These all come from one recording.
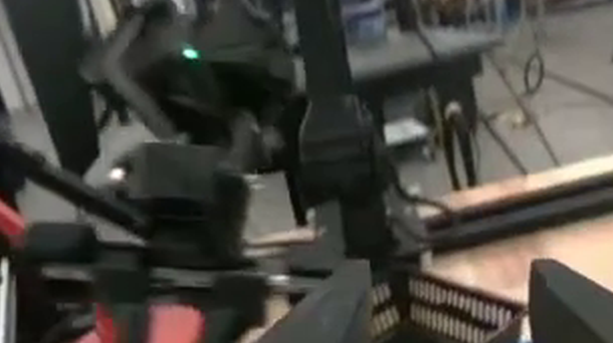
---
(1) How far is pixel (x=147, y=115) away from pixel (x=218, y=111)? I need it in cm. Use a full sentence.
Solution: The estimated distance from pixel (x=218, y=111) to pixel (x=147, y=115) is 4.6 cm.
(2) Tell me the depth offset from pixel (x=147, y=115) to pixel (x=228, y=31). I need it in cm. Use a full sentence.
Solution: Along the depth axis, pixel (x=228, y=31) lies beyond pixel (x=147, y=115) by 8.8 cm.
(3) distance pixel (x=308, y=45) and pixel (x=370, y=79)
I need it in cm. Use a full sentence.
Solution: Between pixel (x=308, y=45) and pixel (x=370, y=79), the distance is 48.1 cm.
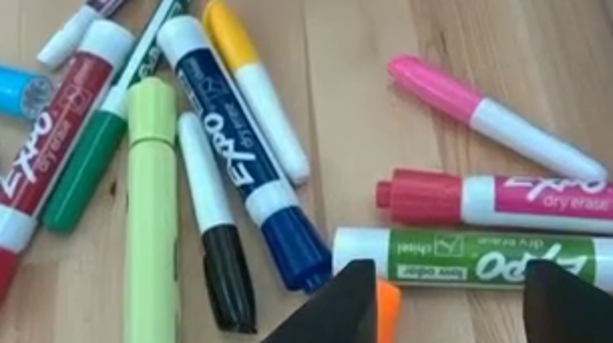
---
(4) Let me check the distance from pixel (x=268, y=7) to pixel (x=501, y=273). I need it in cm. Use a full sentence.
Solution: As the crow flies, pixel (x=268, y=7) to pixel (x=501, y=273) is 14.8 cm.
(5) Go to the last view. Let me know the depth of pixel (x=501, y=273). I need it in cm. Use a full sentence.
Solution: The camera is separated from pixel (x=501, y=273) by 19.7 cm.
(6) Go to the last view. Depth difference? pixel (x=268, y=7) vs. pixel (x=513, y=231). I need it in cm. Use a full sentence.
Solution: The front-to-back separation from pixel (x=513, y=231) back to pixel (x=268, y=7) is 6.3 cm.
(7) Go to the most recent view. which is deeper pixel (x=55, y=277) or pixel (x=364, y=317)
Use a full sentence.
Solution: Checking pixel (x=55, y=277) against pixel (x=364, y=317), the farther from the camera turns out to be pixel (x=55, y=277).
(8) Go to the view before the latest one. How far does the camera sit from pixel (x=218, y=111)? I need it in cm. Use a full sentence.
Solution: The distance from the camera to pixel (x=218, y=111) is 43.1 cm.
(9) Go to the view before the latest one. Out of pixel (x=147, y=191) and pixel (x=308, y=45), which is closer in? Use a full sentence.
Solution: Checking pixel (x=147, y=191) against pixel (x=308, y=45), the one with less depth is pixel (x=147, y=191).
